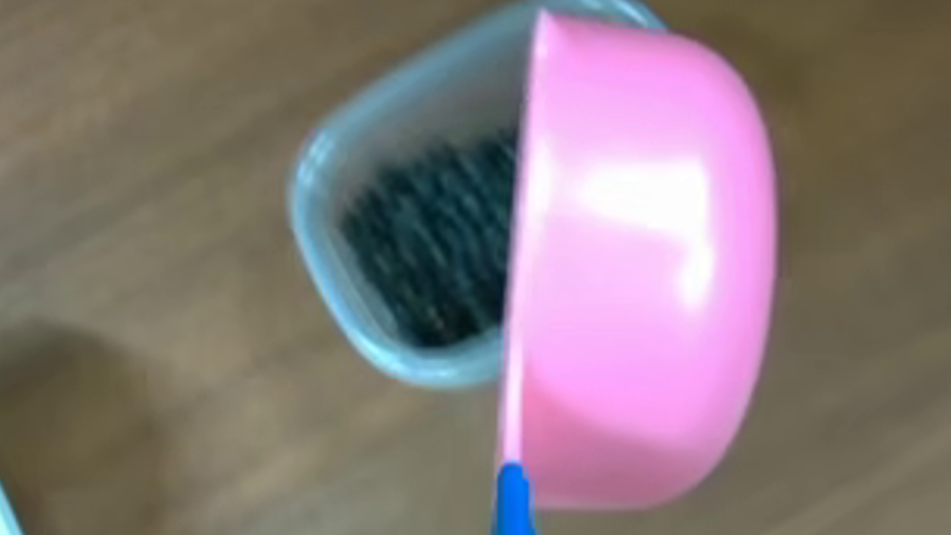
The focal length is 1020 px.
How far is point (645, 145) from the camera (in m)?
0.127
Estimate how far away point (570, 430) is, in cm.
13.1
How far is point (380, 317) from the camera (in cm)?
38.2
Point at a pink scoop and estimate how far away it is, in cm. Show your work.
Pixel: (642, 280)
Endpoints: (622, 506), (661, 36)
Apparent size = √((661 - 622)² + (506 - 36)²) = 472 px
Real size ≈ 6.4 cm
Depth = focal length · real size / apparent size = 1020 · 6.4 / 472 = 13.8 cm
